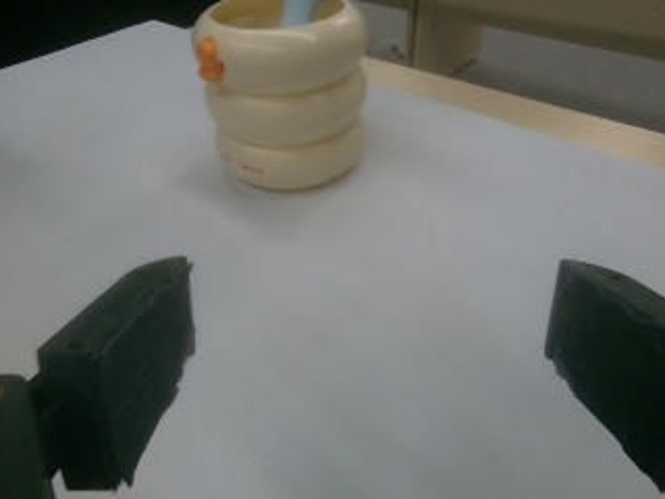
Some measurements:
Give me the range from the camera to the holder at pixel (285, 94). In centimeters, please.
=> Estimated at 25.3cm.
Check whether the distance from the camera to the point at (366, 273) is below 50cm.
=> yes
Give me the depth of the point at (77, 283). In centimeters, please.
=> Roughly 24.4cm from the viewpoint.
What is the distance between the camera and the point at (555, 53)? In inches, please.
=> Depth: 83.6in.
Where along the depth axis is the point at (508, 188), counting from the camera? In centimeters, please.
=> I'd estimate 29.6cm.
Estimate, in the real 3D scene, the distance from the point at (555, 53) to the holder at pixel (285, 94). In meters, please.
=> Around 2.317m.
